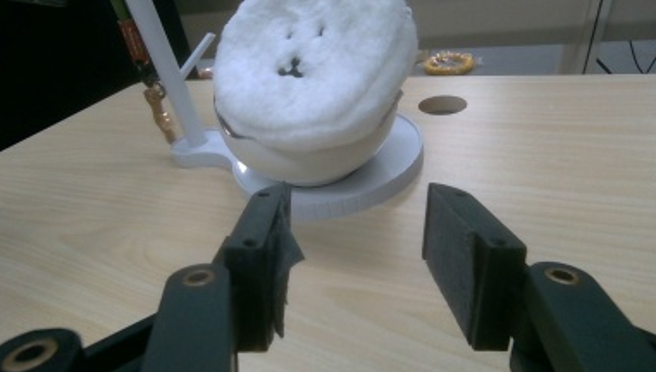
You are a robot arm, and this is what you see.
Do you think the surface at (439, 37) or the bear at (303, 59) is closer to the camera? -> The bear at (303, 59), it seems.
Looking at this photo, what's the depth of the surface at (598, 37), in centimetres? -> About 128 centimetres.
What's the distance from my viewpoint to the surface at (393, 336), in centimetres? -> I'd estimate 19 centimetres.
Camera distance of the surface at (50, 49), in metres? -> Looks like 0.92 metres.
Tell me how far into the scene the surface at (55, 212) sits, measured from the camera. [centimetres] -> About 35 centimetres from the camera.
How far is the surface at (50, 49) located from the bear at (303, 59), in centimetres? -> 100 centimetres
